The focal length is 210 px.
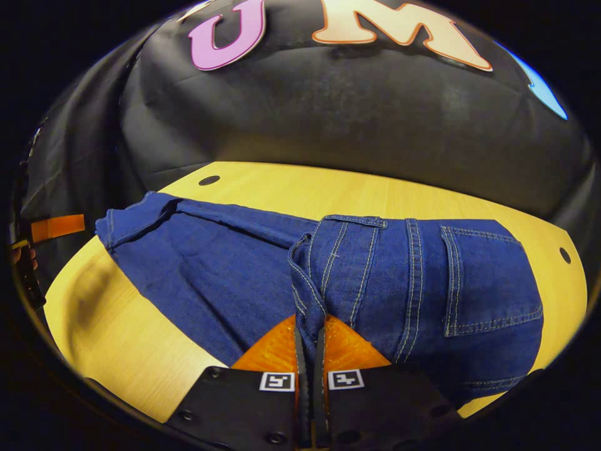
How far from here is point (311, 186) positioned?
1.169ft

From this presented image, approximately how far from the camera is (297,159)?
44.3 centimetres

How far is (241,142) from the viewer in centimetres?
45.3

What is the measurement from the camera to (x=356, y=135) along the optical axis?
352 mm

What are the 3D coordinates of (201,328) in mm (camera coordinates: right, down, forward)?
(-87, 100, 136)

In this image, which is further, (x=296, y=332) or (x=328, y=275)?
(x=328, y=275)

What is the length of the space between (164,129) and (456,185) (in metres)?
0.85

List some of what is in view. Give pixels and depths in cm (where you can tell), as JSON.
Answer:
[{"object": "pale wooden table", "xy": [115, 332]}, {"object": "blue denim jeans", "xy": [259, 262], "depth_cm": 20.5}, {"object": "waist", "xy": [347, 251], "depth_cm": 16.9}]

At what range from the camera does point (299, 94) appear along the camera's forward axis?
1.036ft

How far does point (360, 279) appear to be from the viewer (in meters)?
0.14

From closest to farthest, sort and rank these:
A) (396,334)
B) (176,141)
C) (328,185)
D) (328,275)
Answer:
(396,334) → (328,275) → (328,185) → (176,141)

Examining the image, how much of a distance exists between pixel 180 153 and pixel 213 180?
26.3cm

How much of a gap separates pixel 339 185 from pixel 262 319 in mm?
292

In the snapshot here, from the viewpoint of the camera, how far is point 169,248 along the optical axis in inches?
8.99

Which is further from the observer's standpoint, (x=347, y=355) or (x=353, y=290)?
(x=353, y=290)

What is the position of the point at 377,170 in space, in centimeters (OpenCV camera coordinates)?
(16.2, -13.5, 38.8)

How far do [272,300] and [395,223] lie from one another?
14.9cm

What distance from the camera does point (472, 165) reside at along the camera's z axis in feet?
0.91
